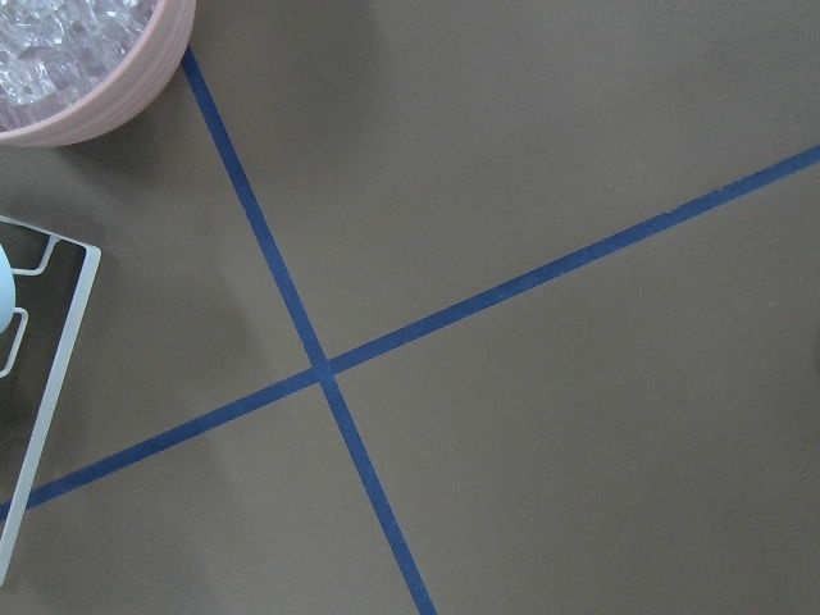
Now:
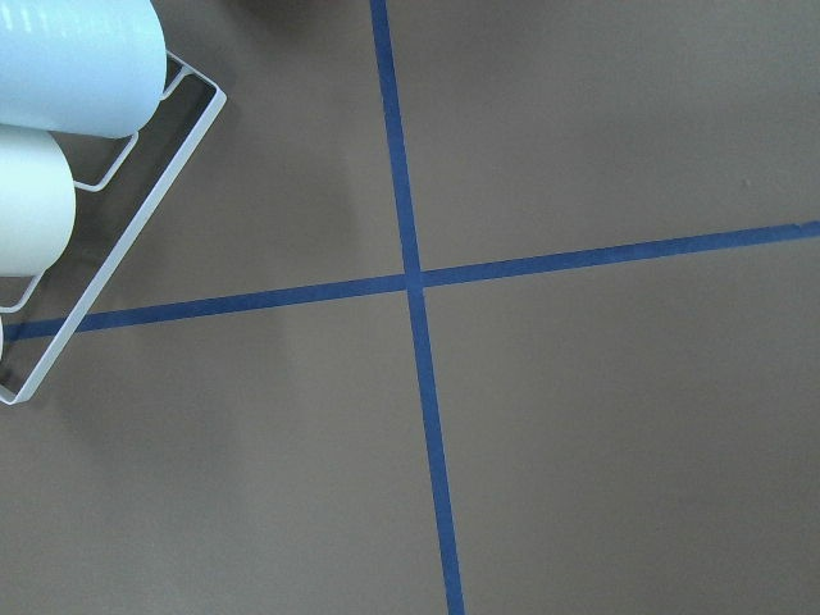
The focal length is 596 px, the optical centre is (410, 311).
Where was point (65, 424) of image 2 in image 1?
[41, 598]
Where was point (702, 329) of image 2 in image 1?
[608, 338]
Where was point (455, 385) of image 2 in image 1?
[390, 457]
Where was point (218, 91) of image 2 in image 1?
[89, 249]
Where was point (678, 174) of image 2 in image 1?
[542, 198]
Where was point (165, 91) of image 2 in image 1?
[40, 265]
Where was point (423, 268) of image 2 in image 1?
[328, 357]
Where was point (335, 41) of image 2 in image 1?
[185, 170]
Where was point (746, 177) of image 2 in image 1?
[607, 181]
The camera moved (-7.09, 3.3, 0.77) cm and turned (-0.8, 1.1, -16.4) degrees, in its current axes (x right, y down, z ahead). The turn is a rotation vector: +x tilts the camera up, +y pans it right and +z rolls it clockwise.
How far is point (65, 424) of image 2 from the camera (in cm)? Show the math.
Same point in image 1: (41, 598)
Lens distortion: small
Corrected for the turn = (41, 598) rotated by (0.8, -1.1, 16.4) degrees = (-39, 474)
Parallax in x = -39 − 65 = -104 px
Pixels from centre = -39 − 410 = -449 px
Depth = (focal length × move right − pixels from centre × move ahead) / parallax = (596 × (-7.09) − (-449) × 0.77) / (-104) = (-4225.64 − (-345.73)) / (-104) = -3879.91 / (-104) = 37.3 cm
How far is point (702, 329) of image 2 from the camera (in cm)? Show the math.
Same point in image 1: (608, 338)
Lens distortion: small
Corrected for the turn = (608, 338) rotated by (0.8, -1.1, 16.4) degrees = (581, 382)
Parallax in x = 581 − 702 = -121 px
Pixels from centre = 581 − 410 = 171 px
Depth = (focal length × move right − pixels from centre × move ahead) / parallax = (596 × (-7.09) − 171 × 0.77) / (-121) = (-4225.64 − 131.67) / (-121) = -4357.31 / (-121) = 36.0 cm
